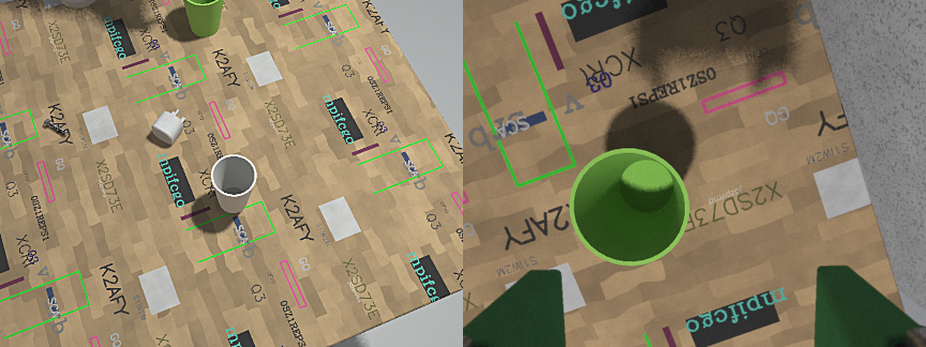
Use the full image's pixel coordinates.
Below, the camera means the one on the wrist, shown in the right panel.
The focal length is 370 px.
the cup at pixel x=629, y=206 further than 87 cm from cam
No
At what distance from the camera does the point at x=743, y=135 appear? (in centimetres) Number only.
36.4
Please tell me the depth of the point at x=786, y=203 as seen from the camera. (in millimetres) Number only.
372
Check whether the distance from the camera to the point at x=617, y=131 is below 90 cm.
Yes
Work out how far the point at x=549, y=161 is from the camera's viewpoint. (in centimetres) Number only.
36.4
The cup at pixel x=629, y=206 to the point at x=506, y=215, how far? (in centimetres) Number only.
12.4
